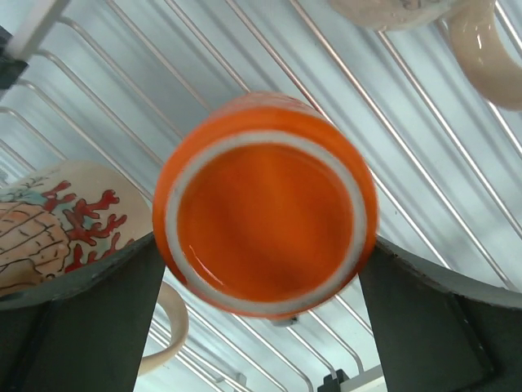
If the cup were pushed directly away from the orange mug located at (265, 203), would it move to the right or left in the image?
A: right B: left
A
In a horizontally flipped, selfie-style version of this photo, is the cup on the left or right?
A: right B: left
B
